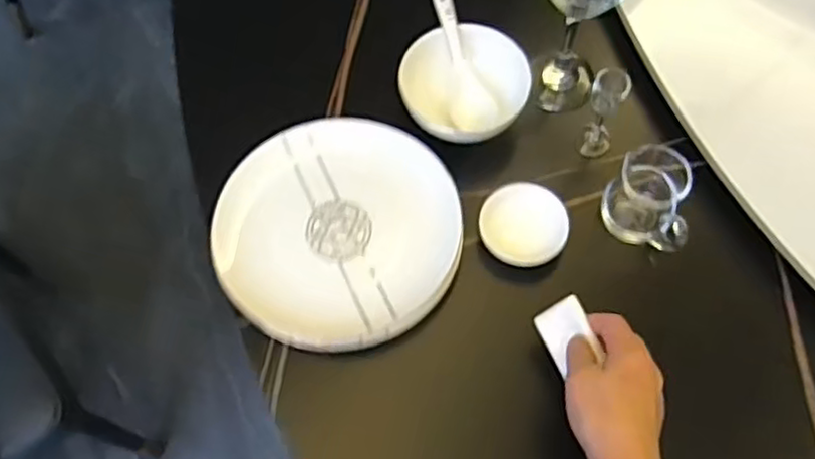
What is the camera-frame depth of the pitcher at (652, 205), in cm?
56.0
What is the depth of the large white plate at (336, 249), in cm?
57.0
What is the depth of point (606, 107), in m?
0.579
